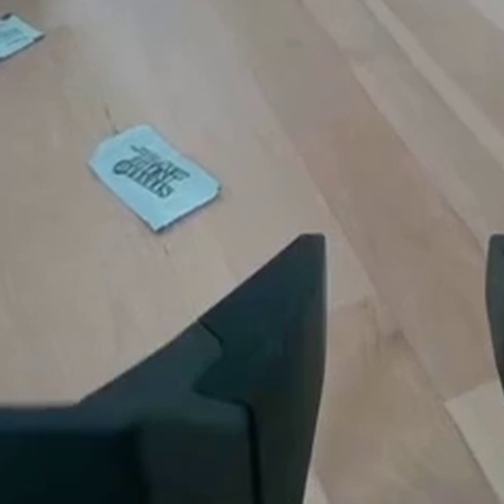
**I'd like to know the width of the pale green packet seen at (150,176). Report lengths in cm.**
3.3 cm.

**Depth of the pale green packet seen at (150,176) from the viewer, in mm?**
306 mm.

